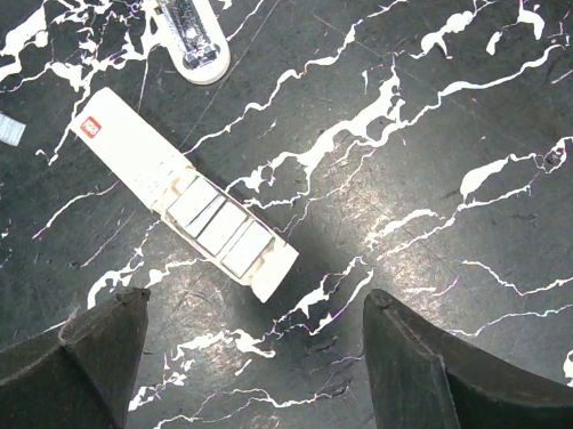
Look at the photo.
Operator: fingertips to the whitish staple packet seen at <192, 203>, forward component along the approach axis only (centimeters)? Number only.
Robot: 8.2
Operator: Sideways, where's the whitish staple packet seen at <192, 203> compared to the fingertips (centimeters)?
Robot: 3.1 to the left
